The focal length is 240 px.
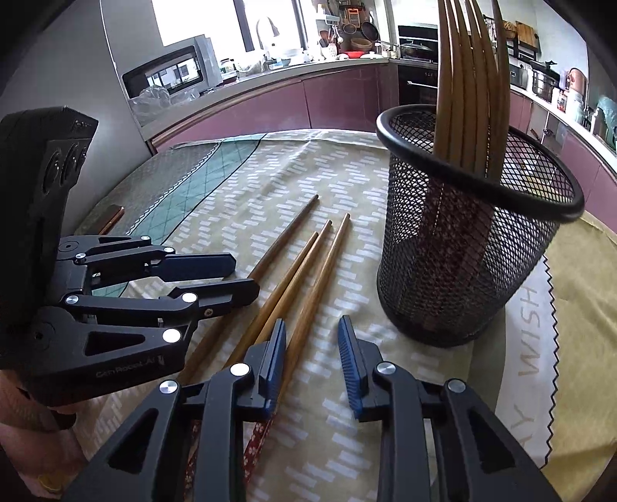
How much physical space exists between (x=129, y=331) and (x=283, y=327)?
7.4cm

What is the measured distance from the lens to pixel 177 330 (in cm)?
8.2

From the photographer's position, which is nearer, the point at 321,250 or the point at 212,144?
the point at 321,250

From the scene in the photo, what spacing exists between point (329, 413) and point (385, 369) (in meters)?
0.044

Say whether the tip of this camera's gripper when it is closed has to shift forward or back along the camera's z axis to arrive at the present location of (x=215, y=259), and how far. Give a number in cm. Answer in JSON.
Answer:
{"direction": "forward", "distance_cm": 2.4}

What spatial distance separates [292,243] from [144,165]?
417 mm

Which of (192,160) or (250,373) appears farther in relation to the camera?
(192,160)

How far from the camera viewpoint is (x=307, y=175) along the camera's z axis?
234 millimetres

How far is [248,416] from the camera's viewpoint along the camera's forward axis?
66 millimetres

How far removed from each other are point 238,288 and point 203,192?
181 mm

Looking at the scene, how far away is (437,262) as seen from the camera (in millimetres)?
77

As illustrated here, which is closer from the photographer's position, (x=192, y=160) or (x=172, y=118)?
(x=192, y=160)

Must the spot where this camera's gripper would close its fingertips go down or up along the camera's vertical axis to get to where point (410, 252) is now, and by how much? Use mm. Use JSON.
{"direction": "up", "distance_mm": 42}

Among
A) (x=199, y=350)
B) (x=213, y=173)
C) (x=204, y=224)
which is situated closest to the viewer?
(x=199, y=350)

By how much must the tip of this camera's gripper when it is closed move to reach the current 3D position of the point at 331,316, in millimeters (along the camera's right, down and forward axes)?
(11, -8, 5)

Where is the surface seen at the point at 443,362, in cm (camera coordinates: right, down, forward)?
(7.1, 5.0, 10.4)

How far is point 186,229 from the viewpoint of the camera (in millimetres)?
212

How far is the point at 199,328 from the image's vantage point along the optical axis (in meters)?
0.140

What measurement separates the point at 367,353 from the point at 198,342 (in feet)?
0.343

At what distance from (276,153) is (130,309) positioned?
25.5cm

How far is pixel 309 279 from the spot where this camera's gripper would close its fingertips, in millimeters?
36

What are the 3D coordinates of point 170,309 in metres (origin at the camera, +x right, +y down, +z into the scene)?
(-0.060, 0.018, 0.089)

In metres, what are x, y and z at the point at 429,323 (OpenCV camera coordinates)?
(0.058, 0.027, 0.103)

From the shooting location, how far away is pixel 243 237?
0.189 m

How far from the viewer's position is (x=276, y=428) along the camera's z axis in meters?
0.098

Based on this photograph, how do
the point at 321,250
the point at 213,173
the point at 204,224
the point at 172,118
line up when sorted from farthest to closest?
the point at 172,118
the point at 213,173
the point at 204,224
the point at 321,250

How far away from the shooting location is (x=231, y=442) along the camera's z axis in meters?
0.047
